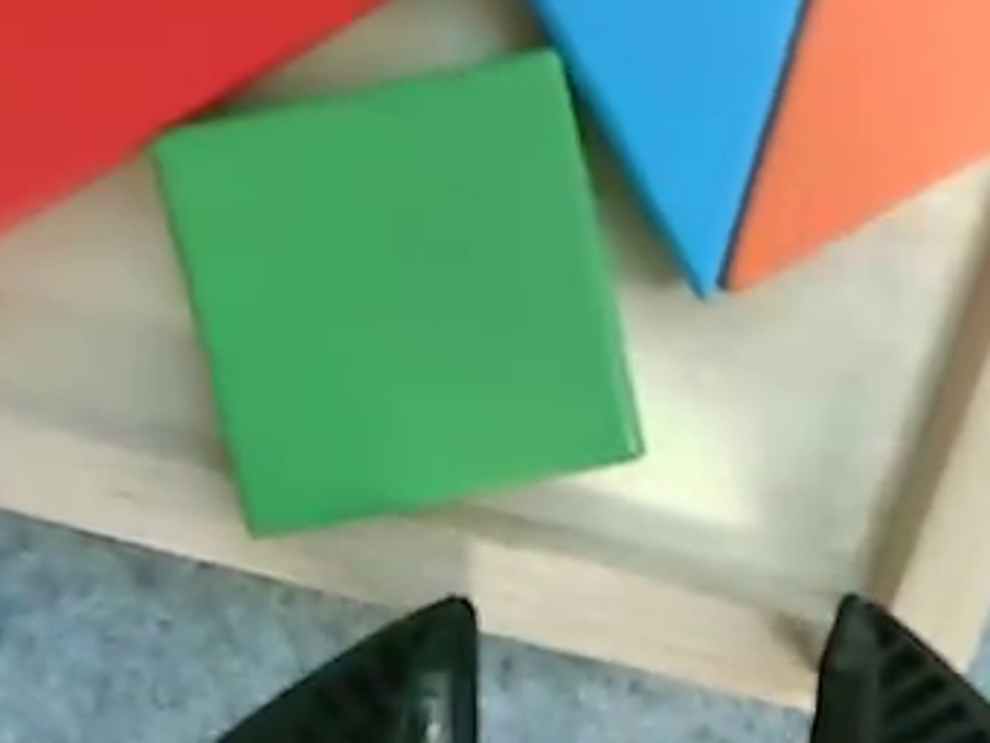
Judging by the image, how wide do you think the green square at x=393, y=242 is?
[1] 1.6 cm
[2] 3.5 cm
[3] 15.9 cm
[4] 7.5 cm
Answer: 2
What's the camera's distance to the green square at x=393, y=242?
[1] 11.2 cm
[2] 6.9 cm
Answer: 1
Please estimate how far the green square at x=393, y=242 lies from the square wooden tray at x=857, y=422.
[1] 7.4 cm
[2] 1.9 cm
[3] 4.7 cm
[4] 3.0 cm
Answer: 3
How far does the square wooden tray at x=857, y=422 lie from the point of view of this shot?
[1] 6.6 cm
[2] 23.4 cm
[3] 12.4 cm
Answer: 3
